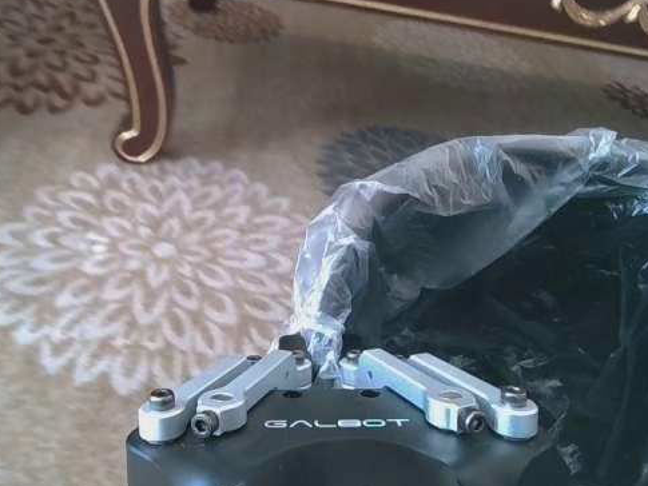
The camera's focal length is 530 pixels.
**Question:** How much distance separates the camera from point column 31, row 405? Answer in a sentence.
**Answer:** The range from the camera to point column 31, row 405 is 532 millimeters.

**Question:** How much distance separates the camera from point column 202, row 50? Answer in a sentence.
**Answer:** The range from the camera to point column 202, row 50 is 1177 millimeters.

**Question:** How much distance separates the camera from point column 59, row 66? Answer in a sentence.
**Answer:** The range from the camera to point column 59, row 66 is 1010 millimeters.

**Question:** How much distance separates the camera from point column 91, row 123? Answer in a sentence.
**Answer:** The range from the camera to point column 91, row 123 is 895 millimeters.

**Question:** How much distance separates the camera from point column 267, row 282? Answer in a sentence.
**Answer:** The range from the camera to point column 267, row 282 is 718 millimeters.

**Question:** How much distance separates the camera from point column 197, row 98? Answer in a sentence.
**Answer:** The range from the camera to point column 197, row 98 is 1024 millimeters.

